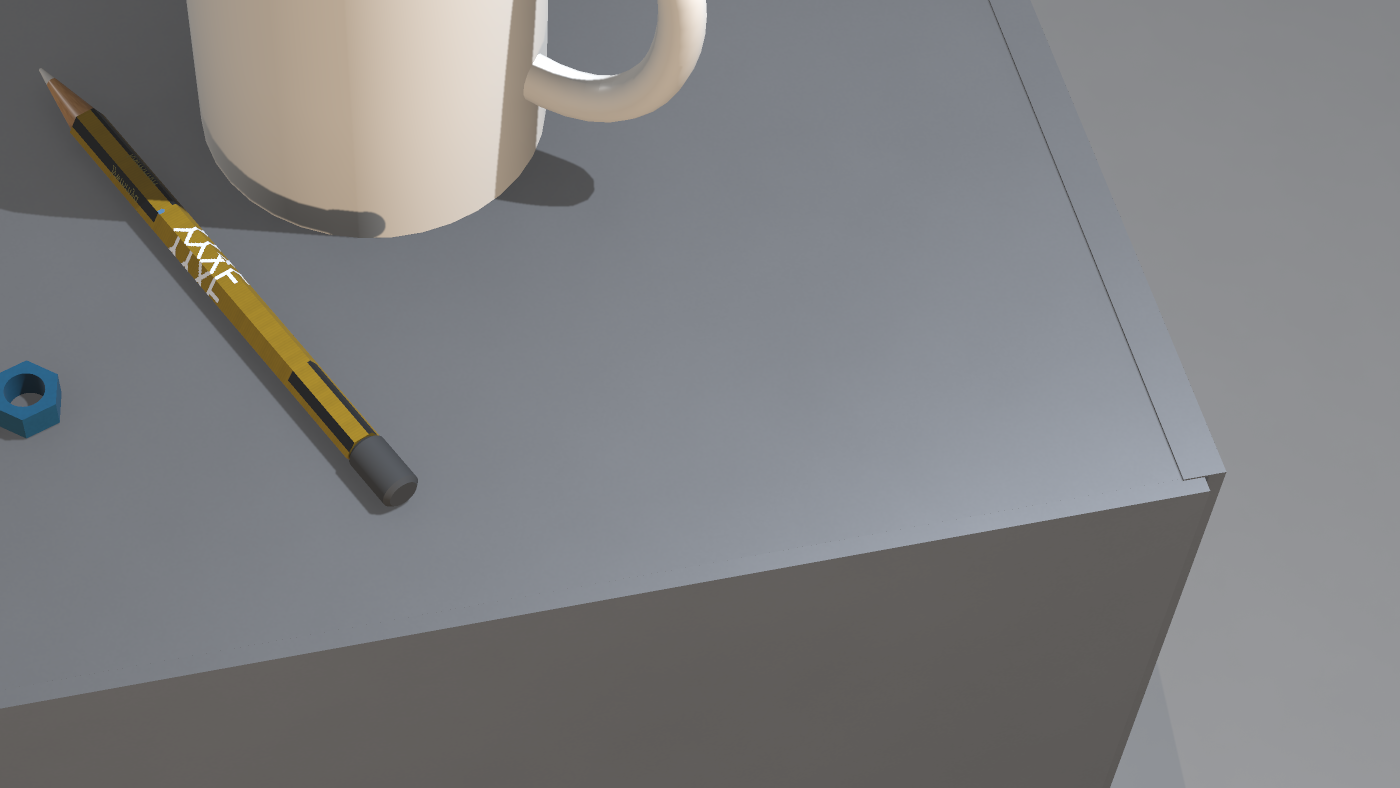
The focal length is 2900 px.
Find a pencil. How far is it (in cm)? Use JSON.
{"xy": [237, 300], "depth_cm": 59.8}
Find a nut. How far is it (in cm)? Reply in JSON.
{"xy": [34, 413], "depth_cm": 58.0}
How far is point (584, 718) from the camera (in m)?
0.61
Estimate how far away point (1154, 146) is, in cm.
206.1
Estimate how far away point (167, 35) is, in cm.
65.0
